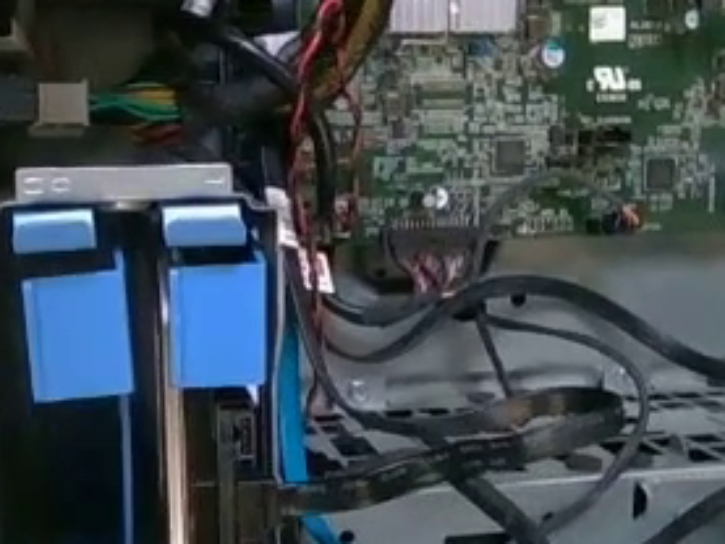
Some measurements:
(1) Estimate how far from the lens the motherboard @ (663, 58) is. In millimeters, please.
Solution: The motherboard @ (663, 58) sits about 388 millimeters away.
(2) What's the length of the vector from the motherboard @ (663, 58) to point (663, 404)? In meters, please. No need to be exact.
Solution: They're about 0.12 meters apart.
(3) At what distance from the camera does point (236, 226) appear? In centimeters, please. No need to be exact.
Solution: It's roughly 21 centimeters from the lens.
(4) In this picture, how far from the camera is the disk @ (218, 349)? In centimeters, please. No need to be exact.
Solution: Its depth is about 22 centimeters.
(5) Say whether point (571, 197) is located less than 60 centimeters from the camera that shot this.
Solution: Yes
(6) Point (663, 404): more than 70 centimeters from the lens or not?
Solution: No
